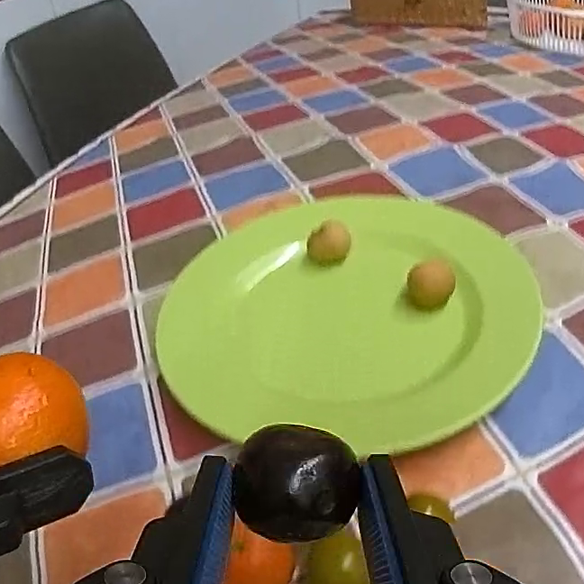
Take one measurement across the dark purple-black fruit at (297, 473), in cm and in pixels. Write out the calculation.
Physical span: about 2.5 cm
Edges: (297, 425), (297, 542)
Span in the image = 542 - 425 = 117 px
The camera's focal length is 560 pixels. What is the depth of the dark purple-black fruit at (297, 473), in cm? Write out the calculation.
Distance = focal length * physical span / span in the image = 560 * 2.5 / 117 = 12.0 cm
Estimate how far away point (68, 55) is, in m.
1.028
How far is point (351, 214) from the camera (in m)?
0.388
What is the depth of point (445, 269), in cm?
31.2
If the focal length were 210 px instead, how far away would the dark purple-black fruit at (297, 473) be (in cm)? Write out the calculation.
Distance = focal length * physical span / span in the image = 210 * 2.5 / 117 = 4.5 cm
